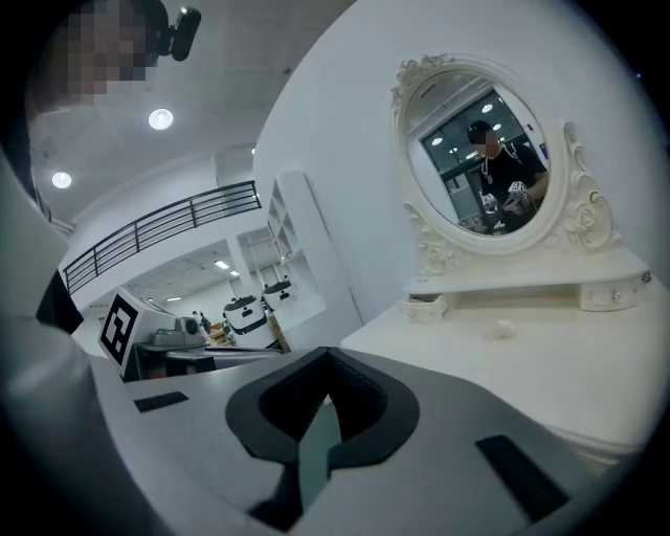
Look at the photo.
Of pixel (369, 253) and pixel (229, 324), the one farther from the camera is pixel (229, 324).
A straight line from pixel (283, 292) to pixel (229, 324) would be 94.7 cm long.
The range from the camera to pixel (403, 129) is 45.5 cm.
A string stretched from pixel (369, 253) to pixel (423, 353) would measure 66.9 cm.
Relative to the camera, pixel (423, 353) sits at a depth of 35.2 cm.
